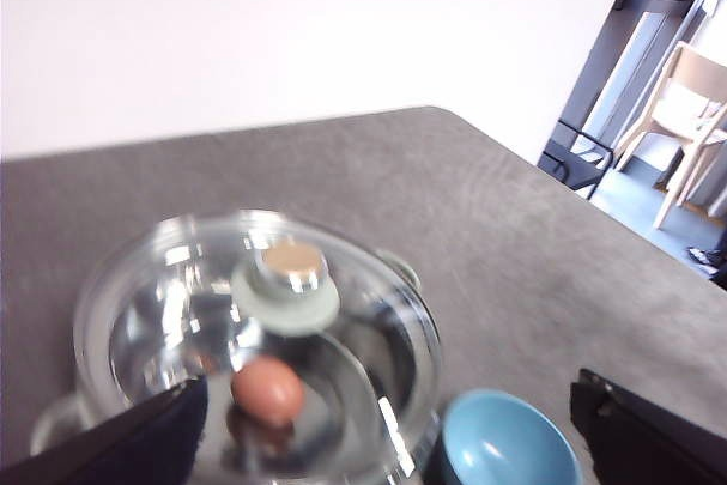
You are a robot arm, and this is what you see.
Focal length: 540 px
(1) Looking at this photo, what's the depth of the lid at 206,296?
Solution: Its depth is about 41.9 cm.
(2) Does the bowl at 509,465 lie left or right of the jaws?
Solution: Right for the bowl at 509,465.
(3) distance camera the brown egg
Solution: It's 41.3 cm away.
(4) Would you say the end effector should go up or down, in its camera view, to point directly at the bowl at 509,465?
Solution: Move down in the image.
(5) In this wrist-cam shot, is the brown egg on the left or the right side of the fingers?
Solution: I'm going with left.
(6) How much farther forward along the approach axis is the bowl at 509,465 than the fingertips?
Solution: About 28.9 cm along the axis.
